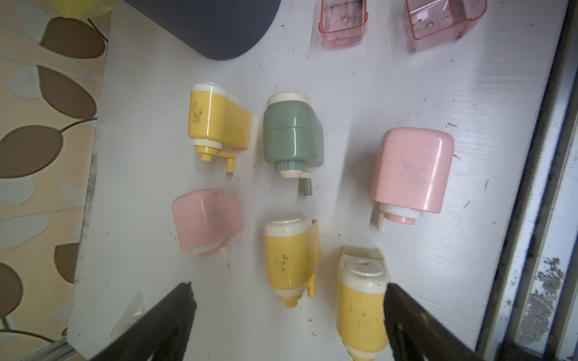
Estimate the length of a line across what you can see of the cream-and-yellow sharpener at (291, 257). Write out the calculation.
Real span ≈ 8.9 cm
Edges: (290, 215), (294, 306)
Span in the image = sqrt((294 - 290)^2 + (306 - 215)^2) = 91 px
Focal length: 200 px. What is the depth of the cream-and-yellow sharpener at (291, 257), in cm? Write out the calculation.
Distance = focal length * real span / span in the image = 200 * 8.9 / 91 = 19.6 cm
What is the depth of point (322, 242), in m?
0.26
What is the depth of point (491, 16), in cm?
20.9
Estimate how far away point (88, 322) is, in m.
0.43
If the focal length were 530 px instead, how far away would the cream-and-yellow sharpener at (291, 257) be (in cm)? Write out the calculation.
Distance = focal length * real span / span in the image = 530 * 8.9 / 91 = 51.8 cm
